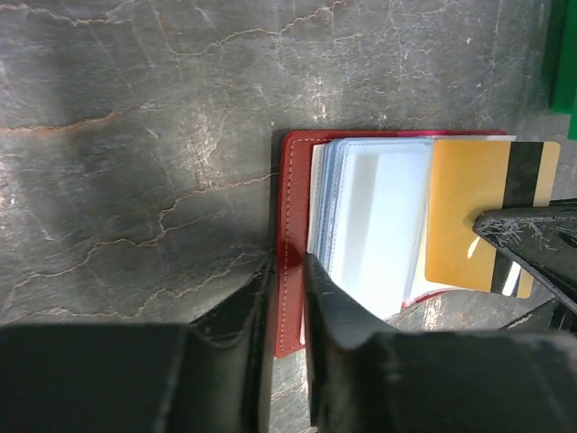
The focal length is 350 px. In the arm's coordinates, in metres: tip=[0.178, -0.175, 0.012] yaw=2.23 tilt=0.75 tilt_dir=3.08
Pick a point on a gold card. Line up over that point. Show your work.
Gold card: pixel (478, 176)
Going straight down, the gripper lands at: (286, 262)
Offset right in the picture ≈ 0.098 m
Offset up in the picture ≈ 0.030 m
Picture right, in the arm's axes = (cos(yaw), sin(yaw)) = (cos(2.23), sin(2.23)) = (-0.612, 0.790)
Picture up, in the arm's axes = (-sin(yaw), cos(yaw)) = (-0.790, -0.612)
Move = offset right · picture right + offset up · picture up = 0.098 · (-0.612, 0.790) + 0.030 · (-0.790, -0.612) = (-0.084, 0.059) m
New position = tip + move = (0.178, -0.175) + (-0.084, 0.059) = (0.094, -0.116) m
Length of the move = √((-0.084)² + 0.059²) = 0.103 m
Lined up before the move (within 0.02 m)? 0.103 ≥ 0.02, so no
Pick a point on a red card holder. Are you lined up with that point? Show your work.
Red card holder: pixel (299, 142)
Going straight down, the gripper lands at: (286, 262)
Offset right in the picture ≈ 0.007 m
Offset up in the picture ≈ 0.050 m
Picture right, in the arm's axes = (cos(yaw), sin(yaw)) = (cos(2.23), sin(2.23)) = (-0.612, 0.790)
Picture up, in the arm's axes = (-sin(yaw), cos(yaw)) = (-0.790, -0.612)
Move = offset right · picture right + offset up · picture up = 0.007 · (-0.612, 0.790) + 0.050 · (-0.790, -0.612) = (-0.044, -0.025) m
New position = tip + move = (0.178, -0.175) + (-0.044, -0.025) = (0.134, -0.200) m
Length of the move = √((-0.044)² + (-0.025)²) = 0.051 m
Lined up (within 0.02 m)? 0.051 ≥ 0.02, so no
